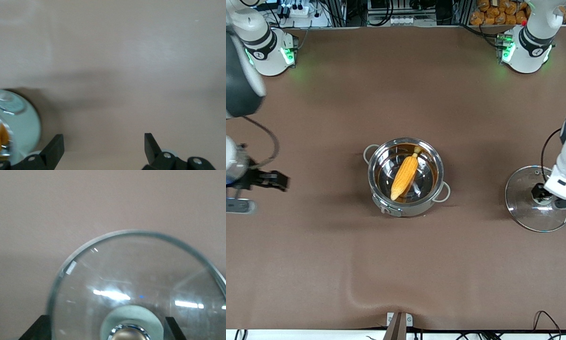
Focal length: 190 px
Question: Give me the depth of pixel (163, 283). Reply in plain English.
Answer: About 0.236 m from the camera.

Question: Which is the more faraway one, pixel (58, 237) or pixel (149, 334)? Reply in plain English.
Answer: Pixel (58, 237) is the farther one.

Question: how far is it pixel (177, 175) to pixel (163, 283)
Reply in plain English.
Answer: Just about 0.137 m.

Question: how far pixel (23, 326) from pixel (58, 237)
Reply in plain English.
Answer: approx 0.133 m

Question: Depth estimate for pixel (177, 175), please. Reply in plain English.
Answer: 0.239 m, roughly.

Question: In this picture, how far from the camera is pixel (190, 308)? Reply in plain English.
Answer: Estimated at 0.228 m.

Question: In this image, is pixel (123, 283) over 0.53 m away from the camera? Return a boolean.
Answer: False

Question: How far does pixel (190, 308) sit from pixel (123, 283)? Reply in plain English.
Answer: They're about 0.087 m apart.

